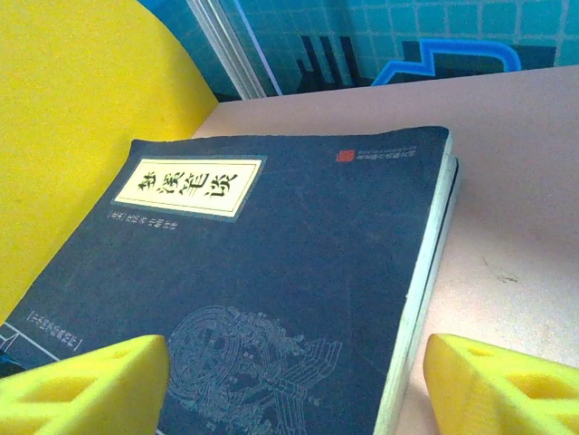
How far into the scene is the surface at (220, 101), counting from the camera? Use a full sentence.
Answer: The surface at (220, 101) has a depth from the camera of 78.9 cm.
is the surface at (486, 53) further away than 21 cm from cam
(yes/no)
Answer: Yes
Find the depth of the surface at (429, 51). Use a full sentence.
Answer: The estimated depth of the surface at (429, 51) from the camera is 43.7 cm.
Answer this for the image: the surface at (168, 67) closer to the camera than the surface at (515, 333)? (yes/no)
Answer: No
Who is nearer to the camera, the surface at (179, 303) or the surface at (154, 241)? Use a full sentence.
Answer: Between the surface at (179, 303) and the surface at (154, 241), the one that comes first in depth is the surface at (179, 303).
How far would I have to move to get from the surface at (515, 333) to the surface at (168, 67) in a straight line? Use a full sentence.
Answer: Taking depth into account, the surface at (515, 333) and the surface at (168, 67) are 23.4 cm apart.
